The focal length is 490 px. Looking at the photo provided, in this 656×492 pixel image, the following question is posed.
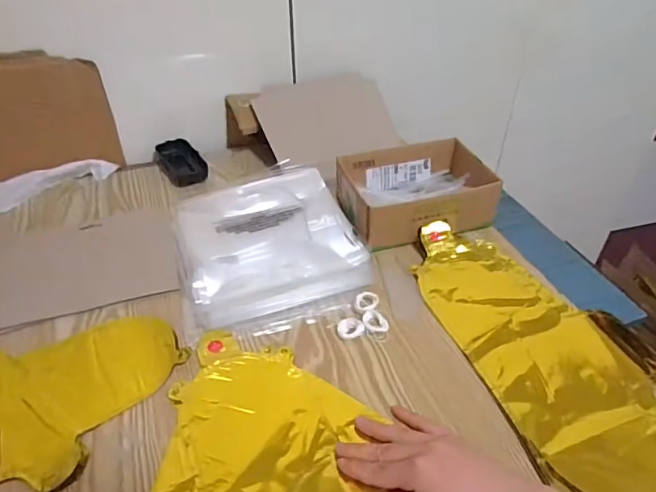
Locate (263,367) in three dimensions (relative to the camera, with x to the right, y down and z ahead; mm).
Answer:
(-64, 120, 486)

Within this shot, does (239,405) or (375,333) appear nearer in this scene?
(239,405)

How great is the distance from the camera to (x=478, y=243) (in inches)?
24.08

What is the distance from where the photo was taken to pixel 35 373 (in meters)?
0.486

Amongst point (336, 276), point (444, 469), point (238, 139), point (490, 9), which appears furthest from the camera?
point (490, 9)

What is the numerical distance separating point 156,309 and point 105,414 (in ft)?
0.433

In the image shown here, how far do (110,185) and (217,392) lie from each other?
424mm

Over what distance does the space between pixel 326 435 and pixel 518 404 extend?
18.4cm

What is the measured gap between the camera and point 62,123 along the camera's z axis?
0.741 metres

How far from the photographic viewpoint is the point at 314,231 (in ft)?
2.046

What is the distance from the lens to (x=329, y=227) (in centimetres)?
62.7

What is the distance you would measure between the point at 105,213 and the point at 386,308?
1.365 ft

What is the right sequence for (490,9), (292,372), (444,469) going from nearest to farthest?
(444,469) → (292,372) → (490,9)

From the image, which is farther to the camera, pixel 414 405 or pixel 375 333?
pixel 375 333

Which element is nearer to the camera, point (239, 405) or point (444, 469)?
point (444, 469)

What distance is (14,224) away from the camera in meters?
0.670

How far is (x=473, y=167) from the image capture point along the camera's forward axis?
67.0cm

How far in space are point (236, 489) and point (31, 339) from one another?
28.4 cm

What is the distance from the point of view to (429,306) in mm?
555

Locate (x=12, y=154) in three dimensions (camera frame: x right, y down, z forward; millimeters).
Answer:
(-492, -143, 766)

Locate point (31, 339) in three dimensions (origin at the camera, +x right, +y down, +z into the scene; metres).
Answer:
(-0.312, 0.099, 0.518)

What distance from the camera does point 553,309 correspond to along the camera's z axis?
54.4 centimetres

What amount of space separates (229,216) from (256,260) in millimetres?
103
